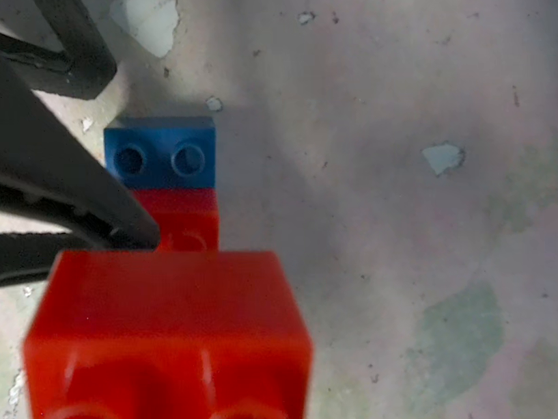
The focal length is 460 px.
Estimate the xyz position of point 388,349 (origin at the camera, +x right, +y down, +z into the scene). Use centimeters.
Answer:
(3.6, 4.5, 18.4)

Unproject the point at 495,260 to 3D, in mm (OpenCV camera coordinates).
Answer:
(68, 15, 181)

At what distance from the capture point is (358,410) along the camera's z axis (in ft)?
0.624

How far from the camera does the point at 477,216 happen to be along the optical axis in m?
0.174

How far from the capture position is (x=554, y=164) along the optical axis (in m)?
0.174

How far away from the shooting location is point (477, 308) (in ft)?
0.608

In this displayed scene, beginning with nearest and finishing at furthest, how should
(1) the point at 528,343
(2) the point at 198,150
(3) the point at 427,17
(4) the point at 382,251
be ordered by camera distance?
(2) the point at 198,150, (3) the point at 427,17, (4) the point at 382,251, (1) the point at 528,343

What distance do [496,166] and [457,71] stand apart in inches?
1.27

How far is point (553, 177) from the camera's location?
0.575 ft

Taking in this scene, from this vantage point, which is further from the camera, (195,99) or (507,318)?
(507,318)

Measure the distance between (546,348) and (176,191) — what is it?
145 millimetres

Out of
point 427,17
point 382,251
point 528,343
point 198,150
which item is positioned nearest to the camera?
point 198,150

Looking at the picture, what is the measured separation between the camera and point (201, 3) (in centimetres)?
13.4

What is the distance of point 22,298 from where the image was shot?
15.0cm

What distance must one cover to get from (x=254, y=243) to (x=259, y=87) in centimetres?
4.9

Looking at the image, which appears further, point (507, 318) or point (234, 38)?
point (507, 318)

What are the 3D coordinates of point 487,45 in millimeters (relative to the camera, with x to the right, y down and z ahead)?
(60, -47, 157)

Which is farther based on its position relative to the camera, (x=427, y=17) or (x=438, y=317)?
(x=438, y=317)

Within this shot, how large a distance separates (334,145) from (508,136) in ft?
0.176

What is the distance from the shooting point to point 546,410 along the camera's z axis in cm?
20.4

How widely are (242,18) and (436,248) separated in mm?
96

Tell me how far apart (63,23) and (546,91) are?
146 millimetres

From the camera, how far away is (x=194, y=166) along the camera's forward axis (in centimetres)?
12.6
